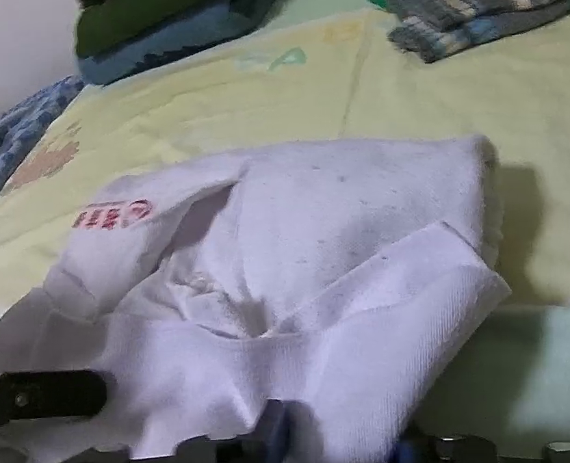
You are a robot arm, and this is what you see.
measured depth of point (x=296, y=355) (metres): 0.144
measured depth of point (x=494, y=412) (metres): 0.147
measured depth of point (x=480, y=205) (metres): 0.156
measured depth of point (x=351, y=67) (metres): 0.344
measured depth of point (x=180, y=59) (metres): 0.514
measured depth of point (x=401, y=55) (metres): 0.328
